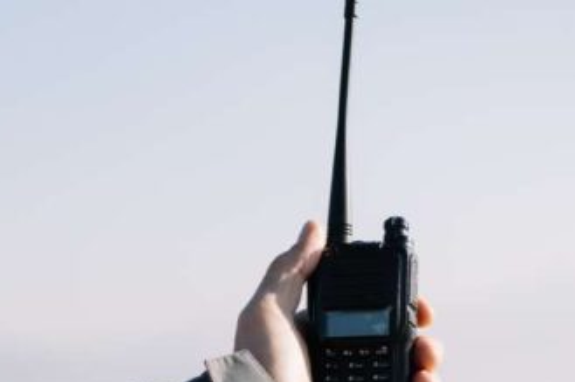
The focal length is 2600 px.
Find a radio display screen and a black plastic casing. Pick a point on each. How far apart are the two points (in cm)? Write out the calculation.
Radio display screen: pixel (357, 323), depth ≈ 157.8 cm
Black plastic casing: pixel (364, 356), depth ≈ 156.2 cm
Difference in the image plane ≈ 2.0 cm
Depth difference = 157.8 − 156.2 = 1.6 cm
Distance = √(difference in the image plane² + depth difference²) = √(2.0² + 1.6²) = 2.6 cm
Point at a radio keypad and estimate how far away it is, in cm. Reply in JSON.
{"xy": [357, 379], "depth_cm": 154.5}
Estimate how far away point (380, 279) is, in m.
1.599
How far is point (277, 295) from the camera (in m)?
1.561
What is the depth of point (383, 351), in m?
1.576
